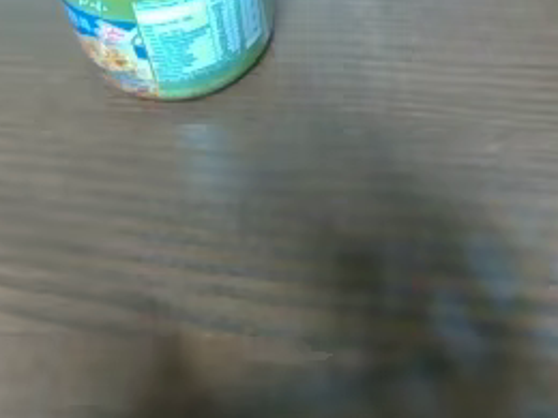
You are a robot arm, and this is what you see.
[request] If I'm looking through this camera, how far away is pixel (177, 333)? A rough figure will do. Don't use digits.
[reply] twenty centimetres
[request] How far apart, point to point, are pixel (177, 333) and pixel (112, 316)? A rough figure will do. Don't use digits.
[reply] two centimetres
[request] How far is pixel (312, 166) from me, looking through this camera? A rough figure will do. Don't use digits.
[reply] twenty-two centimetres
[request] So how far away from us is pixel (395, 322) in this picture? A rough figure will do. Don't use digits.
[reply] nineteen centimetres
